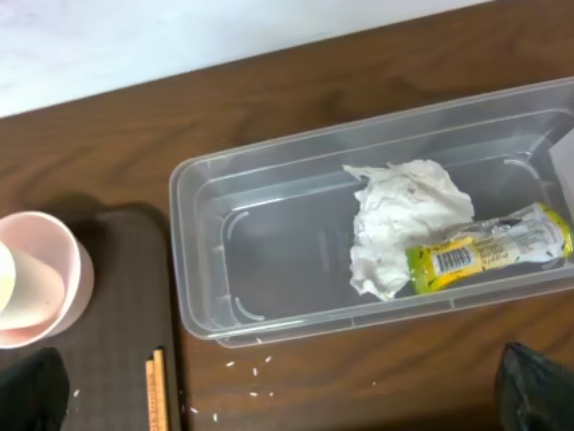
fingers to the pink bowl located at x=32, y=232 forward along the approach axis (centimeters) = 28.8
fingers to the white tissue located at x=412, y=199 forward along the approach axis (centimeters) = 26.7
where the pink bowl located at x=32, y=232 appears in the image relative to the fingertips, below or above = above
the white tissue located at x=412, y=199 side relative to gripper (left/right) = right
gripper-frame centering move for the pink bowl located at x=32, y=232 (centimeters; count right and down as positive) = (-22.4, 10.2)
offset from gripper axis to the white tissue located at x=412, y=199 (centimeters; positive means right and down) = (11.4, 5.9)
